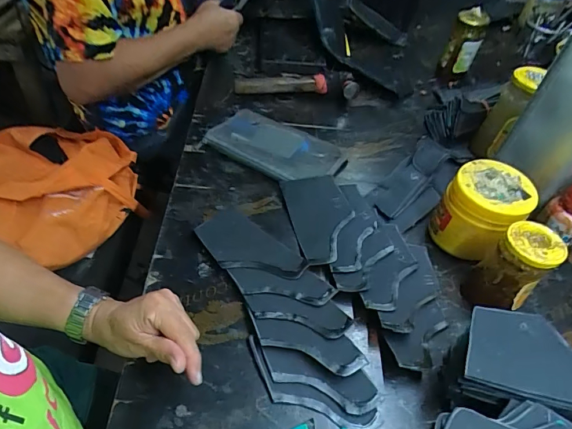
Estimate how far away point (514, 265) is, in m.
0.426
